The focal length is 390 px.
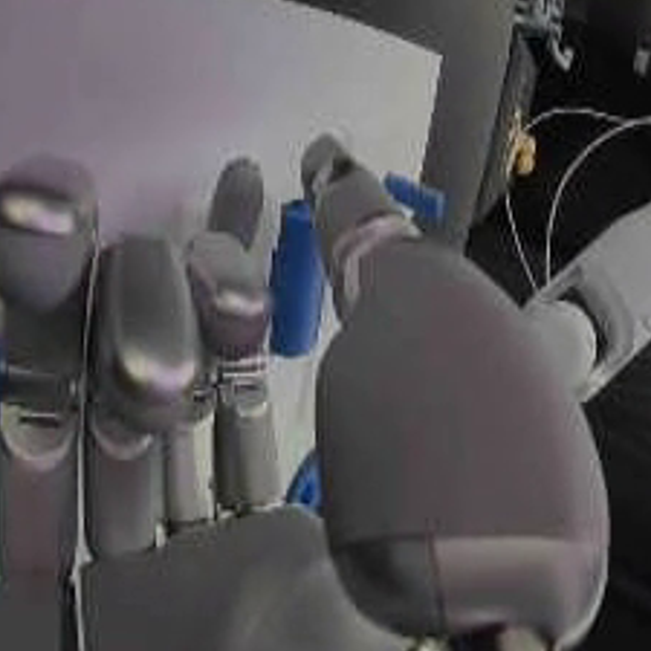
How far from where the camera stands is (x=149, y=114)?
0.110m

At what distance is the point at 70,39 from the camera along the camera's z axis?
7.9cm

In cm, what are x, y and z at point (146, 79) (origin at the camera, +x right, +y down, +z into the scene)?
(-5.5, -6.2, 10.4)

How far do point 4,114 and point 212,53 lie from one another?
0.244 ft

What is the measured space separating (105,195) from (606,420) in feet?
6.581

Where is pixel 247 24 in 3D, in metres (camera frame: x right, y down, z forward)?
(-0.028, -0.092, 0.129)

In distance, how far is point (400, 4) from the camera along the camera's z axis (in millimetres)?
227

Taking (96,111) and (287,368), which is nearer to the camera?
(96,111)

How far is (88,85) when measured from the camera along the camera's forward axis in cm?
8.9

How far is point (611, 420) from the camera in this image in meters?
1.540

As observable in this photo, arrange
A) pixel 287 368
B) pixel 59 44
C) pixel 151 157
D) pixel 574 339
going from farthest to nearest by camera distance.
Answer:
1. pixel 574 339
2. pixel 287 368
3. pixel 151 157
4. pixel 59 44

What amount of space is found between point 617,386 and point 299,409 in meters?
2.099

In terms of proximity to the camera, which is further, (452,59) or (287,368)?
(452,59)

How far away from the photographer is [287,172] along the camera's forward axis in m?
0.182

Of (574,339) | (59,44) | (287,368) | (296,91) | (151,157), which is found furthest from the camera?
(574,339)

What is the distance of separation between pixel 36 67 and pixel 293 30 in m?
0.111

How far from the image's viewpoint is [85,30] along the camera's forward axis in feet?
0.267

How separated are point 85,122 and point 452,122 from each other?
0.413 metres

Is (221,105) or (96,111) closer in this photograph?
(96,111)

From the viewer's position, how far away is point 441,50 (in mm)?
315

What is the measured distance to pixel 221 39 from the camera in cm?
12.2

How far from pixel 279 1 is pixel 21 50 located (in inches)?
4.11

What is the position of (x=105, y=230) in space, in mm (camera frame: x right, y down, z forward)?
(-71, -24, 112)
